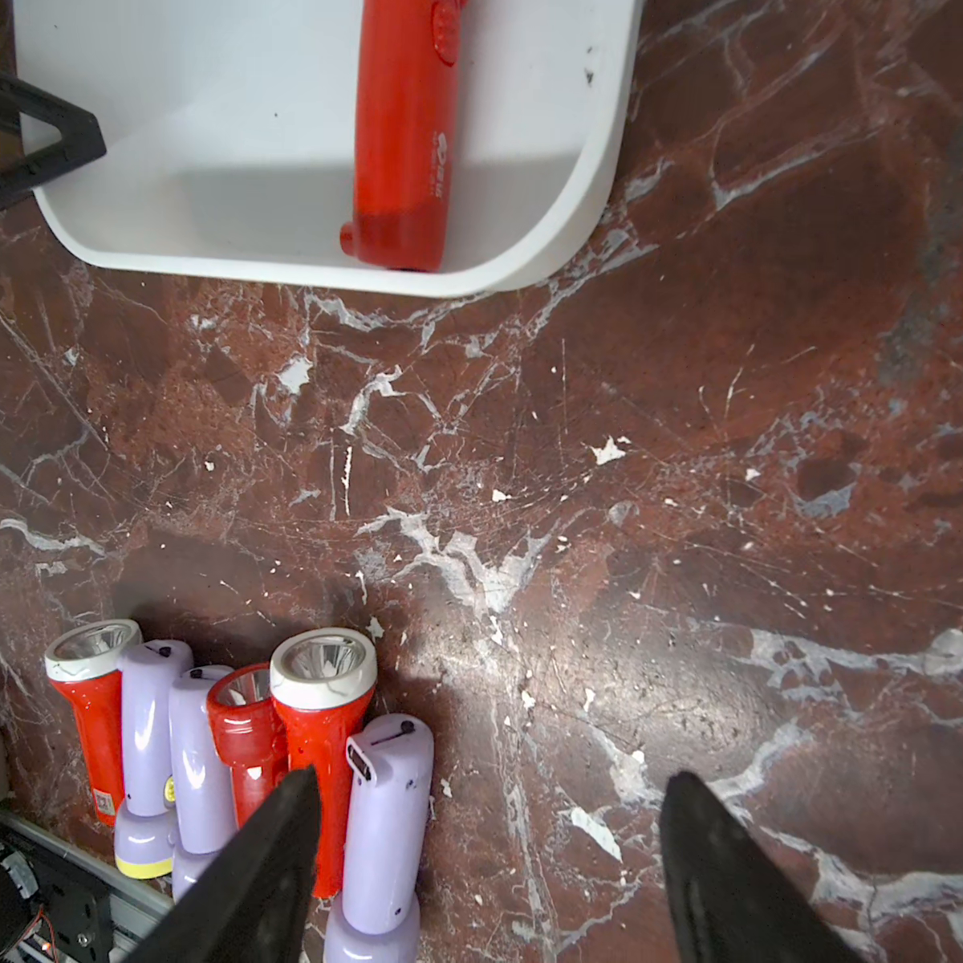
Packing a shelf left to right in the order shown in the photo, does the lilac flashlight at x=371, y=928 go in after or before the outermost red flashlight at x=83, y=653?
after

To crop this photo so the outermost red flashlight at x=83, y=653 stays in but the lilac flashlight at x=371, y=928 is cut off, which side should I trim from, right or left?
right

